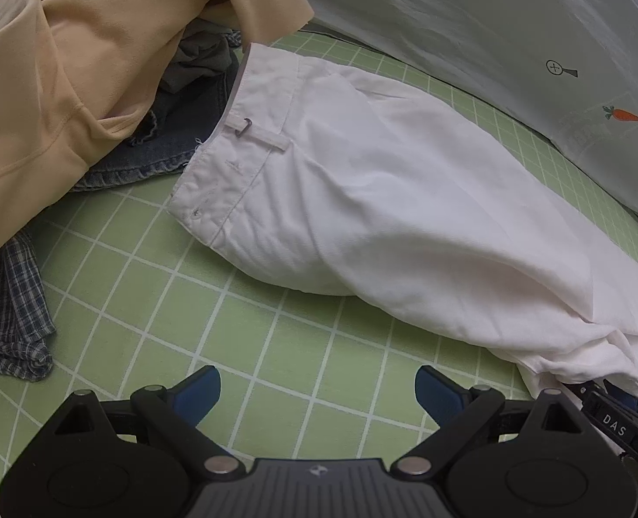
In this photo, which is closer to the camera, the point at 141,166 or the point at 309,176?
the point at 309,176

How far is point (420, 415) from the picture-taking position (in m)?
0.193

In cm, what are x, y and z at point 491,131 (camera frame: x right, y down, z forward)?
(24.6, -18.7, 39.1)

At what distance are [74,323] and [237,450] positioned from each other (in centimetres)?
14.4

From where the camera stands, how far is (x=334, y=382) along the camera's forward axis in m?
0.195

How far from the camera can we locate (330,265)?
18.2cm

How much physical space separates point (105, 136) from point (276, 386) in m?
0.213

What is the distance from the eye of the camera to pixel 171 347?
187 mm

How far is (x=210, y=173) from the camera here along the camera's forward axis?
19.7 centimetres

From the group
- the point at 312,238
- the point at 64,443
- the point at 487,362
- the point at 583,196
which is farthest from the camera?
the point at 583,196

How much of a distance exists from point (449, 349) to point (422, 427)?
6.2 centimetres

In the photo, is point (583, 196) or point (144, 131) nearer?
point (144, 131)

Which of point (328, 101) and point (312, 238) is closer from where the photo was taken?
point (312, 238)

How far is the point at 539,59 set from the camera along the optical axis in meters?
0.333

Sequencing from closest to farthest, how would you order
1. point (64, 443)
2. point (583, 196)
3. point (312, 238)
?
point (64, 443) → point (312, 238) → point (583, 196)

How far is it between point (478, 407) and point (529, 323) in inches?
5.90

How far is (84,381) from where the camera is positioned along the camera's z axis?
6.36 inches

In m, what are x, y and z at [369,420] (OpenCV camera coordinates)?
(0.033, 0.102, 0.187)

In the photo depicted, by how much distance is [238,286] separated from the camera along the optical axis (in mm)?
215

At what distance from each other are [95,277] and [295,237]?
0.153 m

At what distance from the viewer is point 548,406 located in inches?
2.73

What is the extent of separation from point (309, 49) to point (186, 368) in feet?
1.478

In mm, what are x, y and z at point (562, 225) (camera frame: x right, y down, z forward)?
(213, -34, 224)
